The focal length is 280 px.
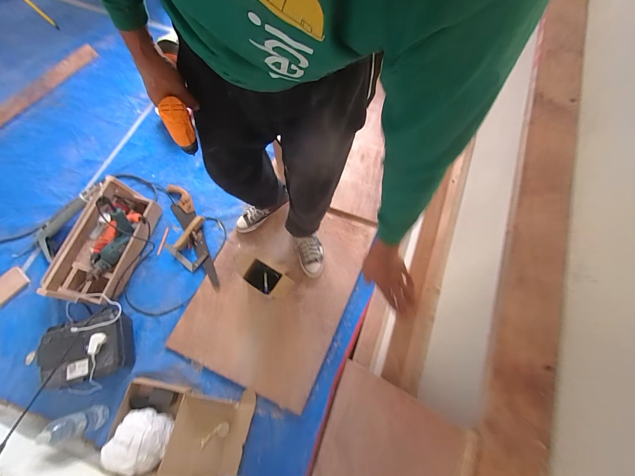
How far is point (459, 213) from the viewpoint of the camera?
2.259ft

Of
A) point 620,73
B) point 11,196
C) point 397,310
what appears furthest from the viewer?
point 11,196

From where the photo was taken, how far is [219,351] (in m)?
1.105

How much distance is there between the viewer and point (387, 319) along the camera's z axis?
101.8 centimetres

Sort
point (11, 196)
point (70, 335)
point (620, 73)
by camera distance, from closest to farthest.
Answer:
point (620, 73) < point (70, 335) < point (11, 196)

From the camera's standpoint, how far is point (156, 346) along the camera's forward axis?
112.9cm

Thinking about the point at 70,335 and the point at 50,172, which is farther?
the point at 50,172

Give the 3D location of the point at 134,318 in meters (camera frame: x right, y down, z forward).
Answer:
(-0.751, 0.331, 1.154)

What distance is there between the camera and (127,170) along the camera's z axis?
1.375 metres

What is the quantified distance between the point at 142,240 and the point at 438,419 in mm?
1256

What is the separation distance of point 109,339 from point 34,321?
0.412m

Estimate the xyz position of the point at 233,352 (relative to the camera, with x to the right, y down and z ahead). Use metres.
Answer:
(-0.333, 0.451, 1.109)

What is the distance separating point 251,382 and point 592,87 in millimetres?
1199

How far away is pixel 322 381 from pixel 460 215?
825 mm

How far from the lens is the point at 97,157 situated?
56.06 inches

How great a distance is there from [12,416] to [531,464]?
5.145 ft

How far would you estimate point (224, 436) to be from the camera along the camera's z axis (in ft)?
3.346

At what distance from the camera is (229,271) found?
1217mm

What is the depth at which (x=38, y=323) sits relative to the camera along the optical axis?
113.8 cm

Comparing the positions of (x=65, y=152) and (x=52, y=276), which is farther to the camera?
(x=65, y=152)

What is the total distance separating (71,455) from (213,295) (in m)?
0.694

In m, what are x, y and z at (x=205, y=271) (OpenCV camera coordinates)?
(-0.492, 0.147, 1.241)

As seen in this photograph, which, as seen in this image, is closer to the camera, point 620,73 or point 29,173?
point 620,73
